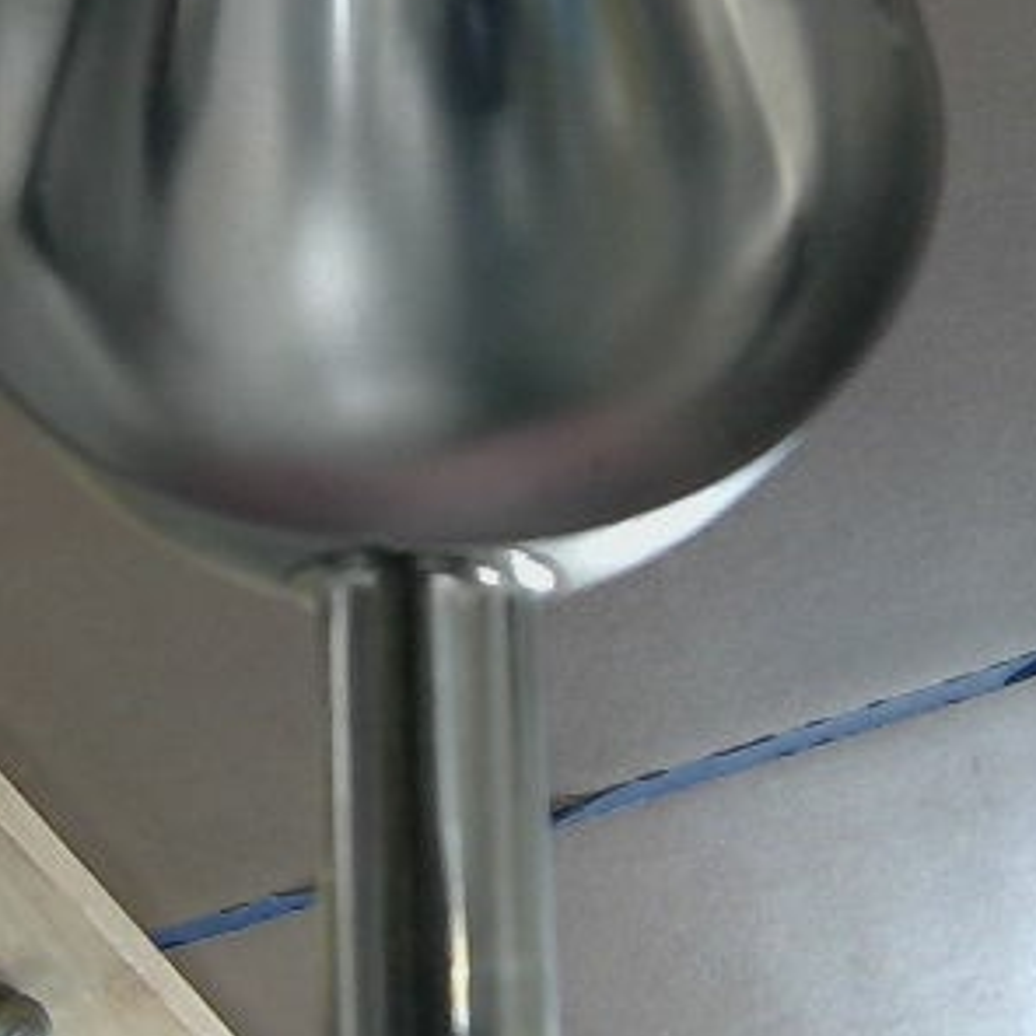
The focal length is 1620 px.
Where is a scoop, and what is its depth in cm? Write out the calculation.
Position in the image: (421, 138)
Endpoints: (8, 391), (831, 391)
Apparent size = 831 - 8 = 823 px
True size ≈ 6.2 cm
Distance = focal length · true size / apparent size = 1620 · 6.2 / 823 = 12.2 cm
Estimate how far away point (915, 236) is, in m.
0.129
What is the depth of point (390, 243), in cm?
11.3
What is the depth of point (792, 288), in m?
0.121
